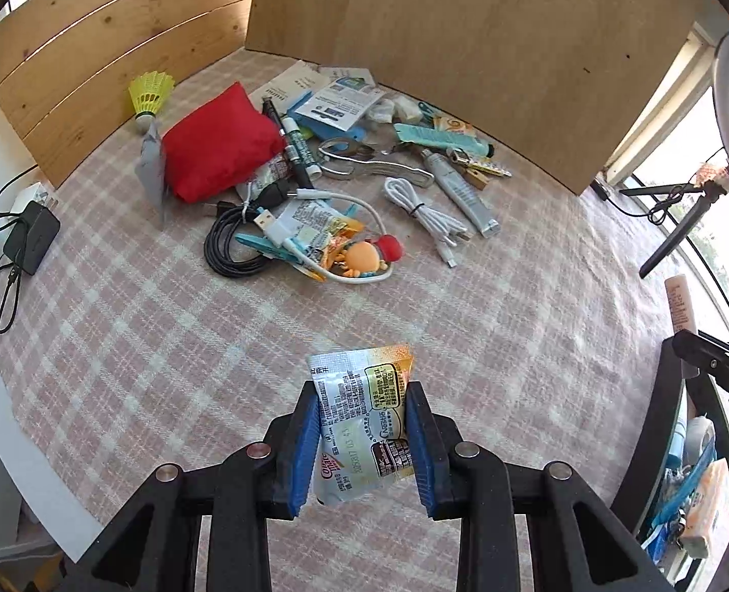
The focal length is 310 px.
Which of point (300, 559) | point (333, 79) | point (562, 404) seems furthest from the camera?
point (333, 79)

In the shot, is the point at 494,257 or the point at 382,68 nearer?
the point at 494,257

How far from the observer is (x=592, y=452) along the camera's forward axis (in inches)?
8.17

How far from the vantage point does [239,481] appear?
62 mm

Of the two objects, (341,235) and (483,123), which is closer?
(341,235)

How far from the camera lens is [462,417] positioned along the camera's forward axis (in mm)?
207

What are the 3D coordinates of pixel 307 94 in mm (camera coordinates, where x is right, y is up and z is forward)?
(-58, 210, 274)

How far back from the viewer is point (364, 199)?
269 millimetres

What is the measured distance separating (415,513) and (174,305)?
23.1 cm

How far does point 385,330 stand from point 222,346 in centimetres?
11.7

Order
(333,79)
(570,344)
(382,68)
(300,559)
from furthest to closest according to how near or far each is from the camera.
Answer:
(382,68) > (333,79) > (570,344) > (300,559)

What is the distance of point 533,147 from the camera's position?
0.326 m

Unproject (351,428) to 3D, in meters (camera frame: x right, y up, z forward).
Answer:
(-0.005, -0.050, 0.111)

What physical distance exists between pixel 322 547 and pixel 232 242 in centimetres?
23.6

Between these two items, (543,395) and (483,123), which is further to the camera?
(483,123)

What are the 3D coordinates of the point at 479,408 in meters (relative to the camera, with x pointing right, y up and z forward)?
(0.085, -0.083, 0.211)

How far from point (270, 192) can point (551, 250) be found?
0.923 ft

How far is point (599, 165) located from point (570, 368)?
0.870 feet

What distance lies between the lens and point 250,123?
221mm

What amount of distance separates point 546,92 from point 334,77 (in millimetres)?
255

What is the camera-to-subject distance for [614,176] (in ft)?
1.184

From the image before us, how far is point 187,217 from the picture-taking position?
235 mm

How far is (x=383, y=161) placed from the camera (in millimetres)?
292
